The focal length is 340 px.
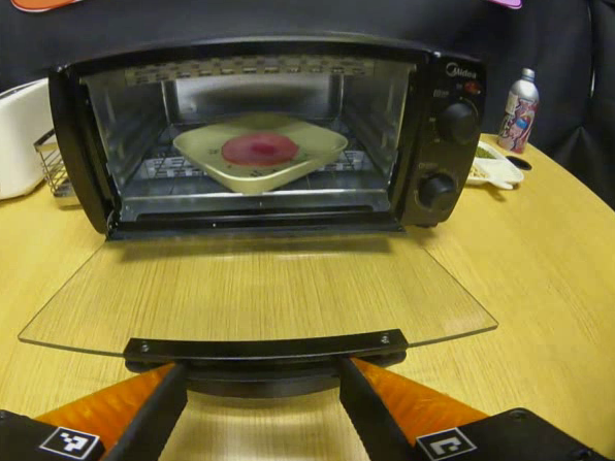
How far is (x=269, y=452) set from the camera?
162 mm

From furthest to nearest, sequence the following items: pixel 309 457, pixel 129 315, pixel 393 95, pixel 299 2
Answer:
pixel 299 2 → pixel 393 95 → pixel 129 315 → pixel 309 457

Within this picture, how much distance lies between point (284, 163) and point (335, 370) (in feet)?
0.751

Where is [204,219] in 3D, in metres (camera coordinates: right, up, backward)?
(-0.094, 0.012, -0.293)

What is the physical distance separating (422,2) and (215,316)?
31.49 inches

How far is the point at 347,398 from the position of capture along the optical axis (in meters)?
0.134

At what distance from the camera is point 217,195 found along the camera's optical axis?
303mm

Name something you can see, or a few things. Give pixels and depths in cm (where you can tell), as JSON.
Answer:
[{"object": "slim can", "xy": [519, 110], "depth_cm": 50.2}, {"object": "wooden counter", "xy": [562, 262]}, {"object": "divided snack tray", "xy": [495, 166], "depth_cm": 46.4}, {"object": "small wire basket", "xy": [55, 164]}, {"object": "white toaster", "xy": [0, 141], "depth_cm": 28.2}, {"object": "black handle", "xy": [265, 349]}]

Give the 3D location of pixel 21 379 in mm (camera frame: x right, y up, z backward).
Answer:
(-224, -139, -161)

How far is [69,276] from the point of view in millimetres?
258

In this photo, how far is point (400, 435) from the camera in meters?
0.082

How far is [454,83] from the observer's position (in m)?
0.220

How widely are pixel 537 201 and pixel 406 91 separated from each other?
13.32 inches

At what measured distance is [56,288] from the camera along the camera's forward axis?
245 millimetres

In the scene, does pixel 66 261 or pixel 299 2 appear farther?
pixel 299 2

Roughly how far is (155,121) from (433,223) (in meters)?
0.358

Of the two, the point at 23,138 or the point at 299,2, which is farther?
the point at 299,2

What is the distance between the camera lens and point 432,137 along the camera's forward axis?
0.257 metres
